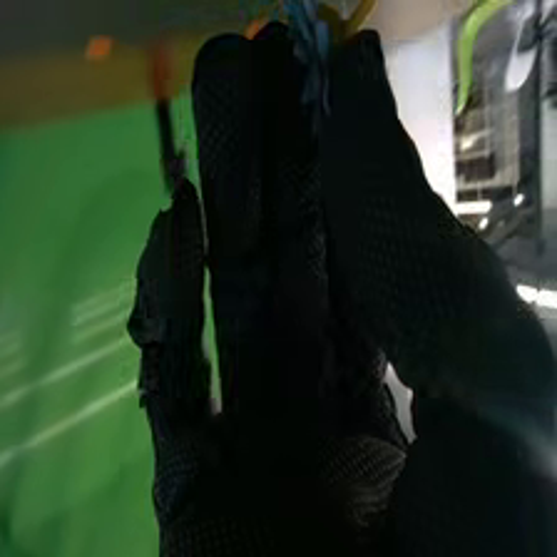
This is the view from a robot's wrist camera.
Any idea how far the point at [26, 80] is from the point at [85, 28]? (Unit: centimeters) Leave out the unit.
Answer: 7.0
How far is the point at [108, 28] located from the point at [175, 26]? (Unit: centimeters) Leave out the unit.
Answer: 5.5
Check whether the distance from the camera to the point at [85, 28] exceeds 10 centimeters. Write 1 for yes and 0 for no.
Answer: 1
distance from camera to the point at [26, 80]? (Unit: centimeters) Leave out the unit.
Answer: 23.7
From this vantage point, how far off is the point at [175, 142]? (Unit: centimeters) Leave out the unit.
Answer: 40.7
